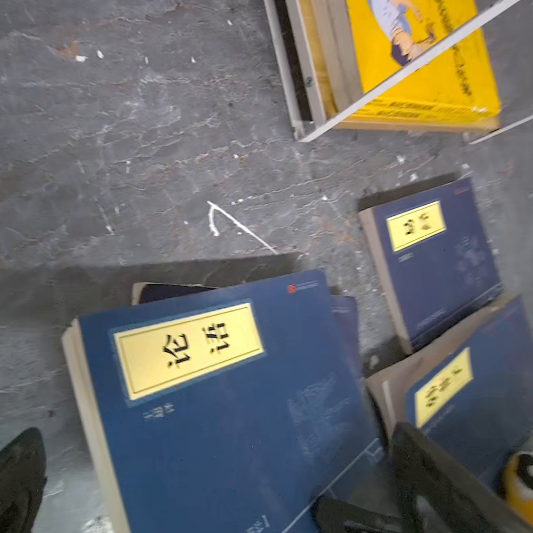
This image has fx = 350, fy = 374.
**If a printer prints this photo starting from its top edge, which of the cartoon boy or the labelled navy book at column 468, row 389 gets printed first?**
The cartoon boy.

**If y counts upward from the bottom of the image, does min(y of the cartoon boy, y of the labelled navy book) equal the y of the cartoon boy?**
No.

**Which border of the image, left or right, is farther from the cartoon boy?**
Left.

